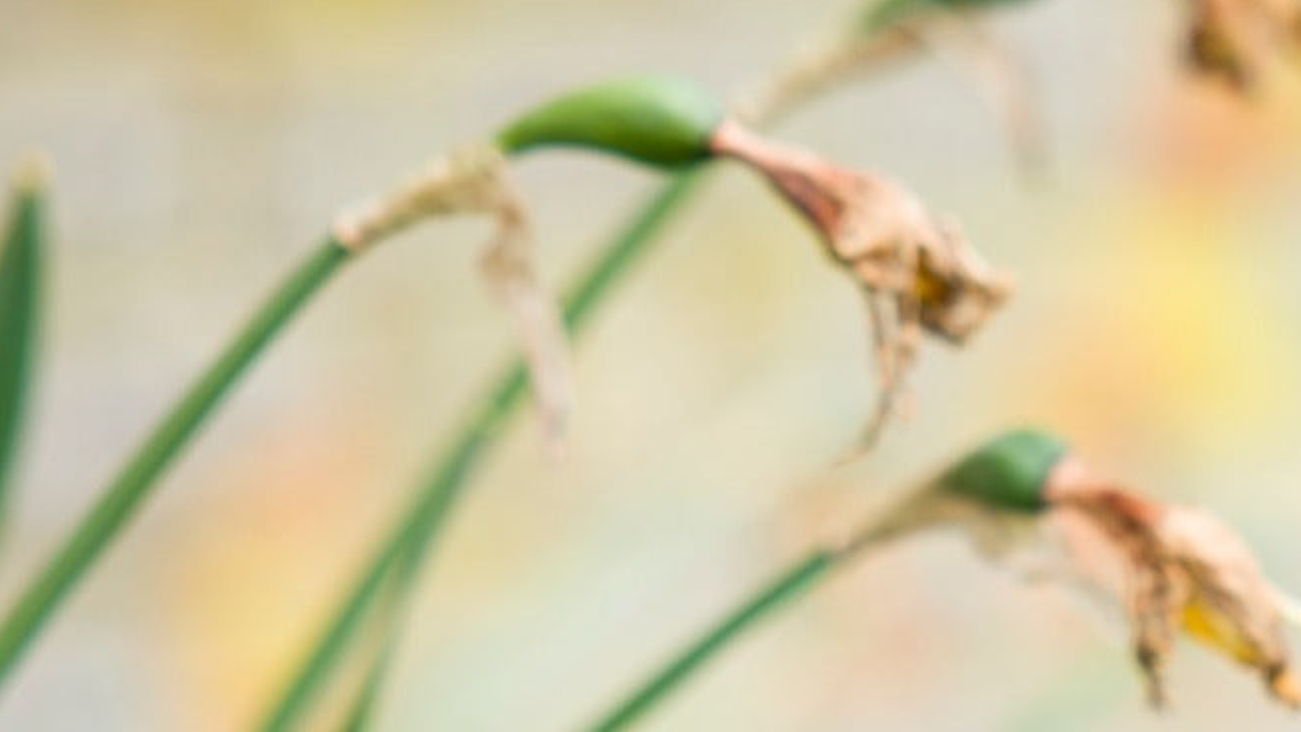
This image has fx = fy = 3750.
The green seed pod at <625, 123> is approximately 0.8 centimetres in width.
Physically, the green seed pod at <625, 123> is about 2.5 centimetres in length.
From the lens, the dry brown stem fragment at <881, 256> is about 43.2 centimetres away.
